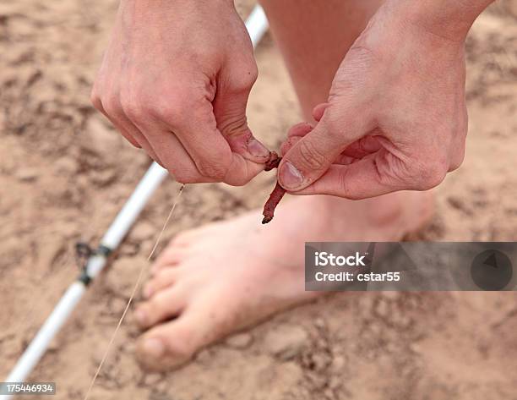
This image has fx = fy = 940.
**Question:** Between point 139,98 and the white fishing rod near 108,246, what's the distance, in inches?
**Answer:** 11.8

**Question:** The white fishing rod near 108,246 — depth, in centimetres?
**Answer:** 85.4

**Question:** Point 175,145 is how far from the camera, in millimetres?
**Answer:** 602

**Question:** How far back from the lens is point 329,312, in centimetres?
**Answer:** 84.4

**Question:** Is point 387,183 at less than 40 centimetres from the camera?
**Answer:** no

